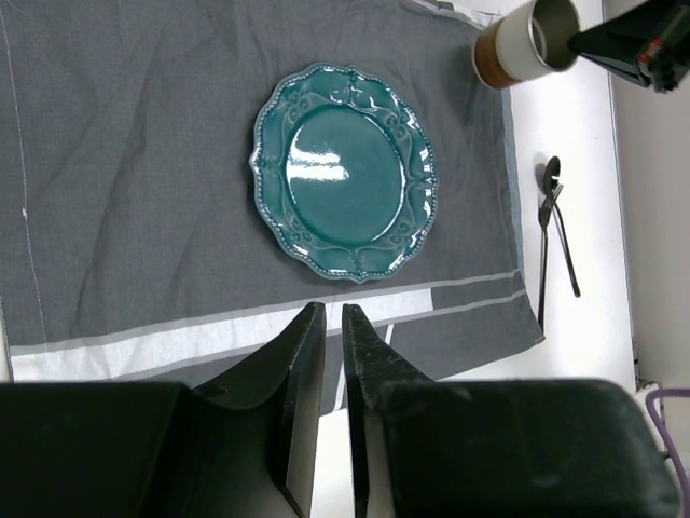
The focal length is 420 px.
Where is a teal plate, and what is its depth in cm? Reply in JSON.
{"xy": [341, 162], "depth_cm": 40.7}
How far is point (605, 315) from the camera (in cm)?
66.6
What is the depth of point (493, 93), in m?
0.530
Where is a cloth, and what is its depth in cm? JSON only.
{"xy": [145, 269], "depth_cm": 31.7}
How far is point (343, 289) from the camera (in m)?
0.409
